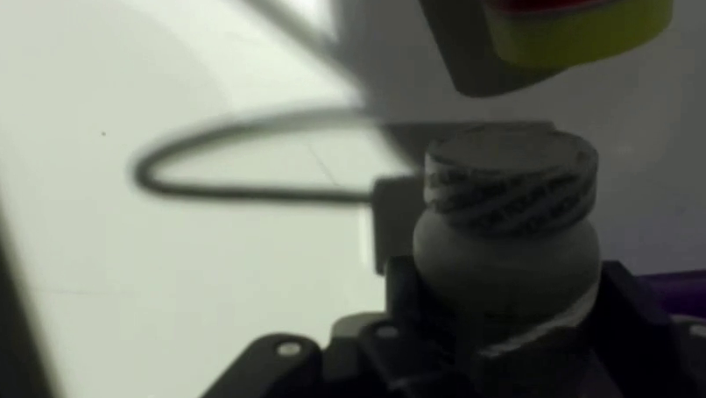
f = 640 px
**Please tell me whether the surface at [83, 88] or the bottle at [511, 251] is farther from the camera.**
the surface at [83, 88]

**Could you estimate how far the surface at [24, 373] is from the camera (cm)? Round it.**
25 cm

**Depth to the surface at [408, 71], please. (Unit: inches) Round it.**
7 in

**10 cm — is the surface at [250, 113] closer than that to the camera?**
no

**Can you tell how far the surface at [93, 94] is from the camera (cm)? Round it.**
19 cm

